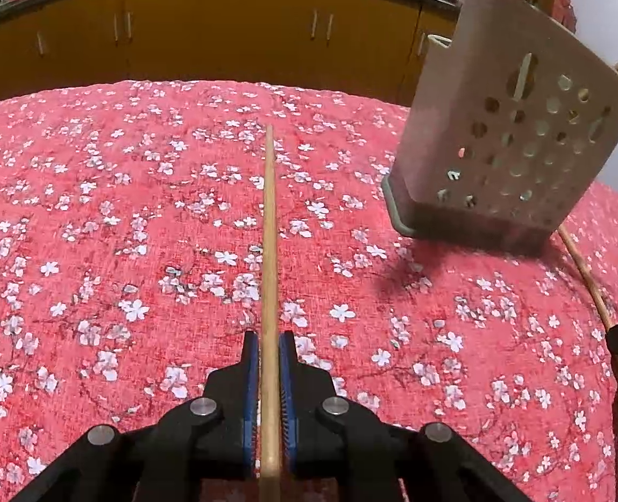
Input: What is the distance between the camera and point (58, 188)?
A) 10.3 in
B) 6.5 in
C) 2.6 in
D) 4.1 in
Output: B)
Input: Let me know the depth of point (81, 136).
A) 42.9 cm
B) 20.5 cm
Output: B)
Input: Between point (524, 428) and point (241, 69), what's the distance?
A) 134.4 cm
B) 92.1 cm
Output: A)
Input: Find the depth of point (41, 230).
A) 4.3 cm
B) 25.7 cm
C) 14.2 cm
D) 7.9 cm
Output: C)
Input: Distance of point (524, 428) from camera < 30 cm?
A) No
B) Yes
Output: B)
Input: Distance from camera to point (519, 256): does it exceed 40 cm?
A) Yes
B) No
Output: B)
